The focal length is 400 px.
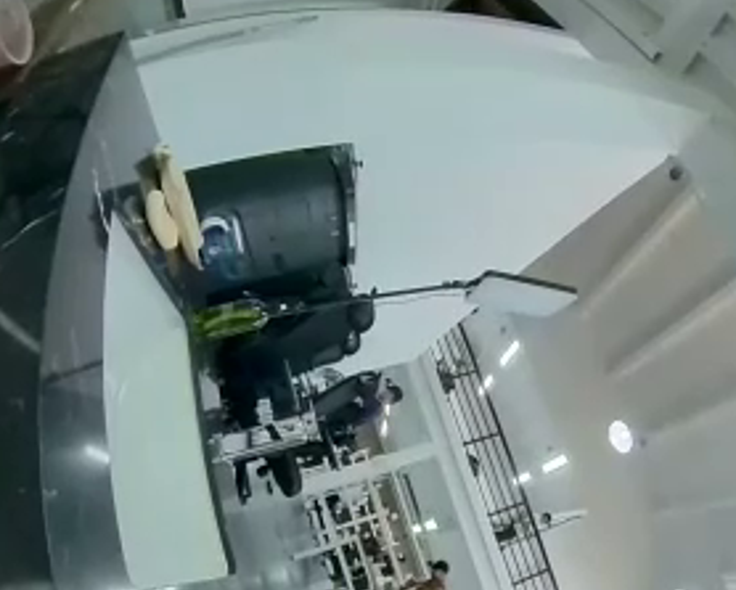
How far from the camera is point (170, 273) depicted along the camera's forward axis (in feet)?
2.305

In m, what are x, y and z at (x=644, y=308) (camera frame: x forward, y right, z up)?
(5.154, 4.039, 0.030)

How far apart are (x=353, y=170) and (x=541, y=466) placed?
5442 mm

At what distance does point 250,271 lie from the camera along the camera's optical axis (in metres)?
1.879

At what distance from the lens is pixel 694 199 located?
422.6cm

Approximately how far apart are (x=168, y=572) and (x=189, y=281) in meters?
0.571

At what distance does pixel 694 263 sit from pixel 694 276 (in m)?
0.178

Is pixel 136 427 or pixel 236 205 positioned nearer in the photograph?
pixel 136 427

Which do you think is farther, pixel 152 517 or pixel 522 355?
pixel 522 355

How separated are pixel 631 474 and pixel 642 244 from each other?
3661 mm

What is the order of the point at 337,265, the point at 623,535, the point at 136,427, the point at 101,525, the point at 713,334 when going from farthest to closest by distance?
the point at 623,535, the point at 713,334, the point at 337,265, the point at 136,427, the point at 101,525

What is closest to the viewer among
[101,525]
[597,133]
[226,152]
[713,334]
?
[101,525]

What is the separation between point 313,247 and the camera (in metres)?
1.874

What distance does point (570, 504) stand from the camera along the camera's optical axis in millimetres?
4911

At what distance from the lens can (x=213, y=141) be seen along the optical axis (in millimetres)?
1220

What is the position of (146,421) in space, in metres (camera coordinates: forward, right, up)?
(0.453, -0.270, -0.135)

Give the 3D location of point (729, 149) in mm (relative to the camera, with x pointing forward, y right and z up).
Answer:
(1371, 1488, 770)

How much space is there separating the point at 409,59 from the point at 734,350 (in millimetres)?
5072

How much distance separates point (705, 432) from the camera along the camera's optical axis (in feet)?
12.826

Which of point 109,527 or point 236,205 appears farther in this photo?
point 236,205

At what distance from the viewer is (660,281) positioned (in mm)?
4875

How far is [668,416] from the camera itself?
454.2 cm

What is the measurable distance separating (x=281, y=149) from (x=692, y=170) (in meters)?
1.704
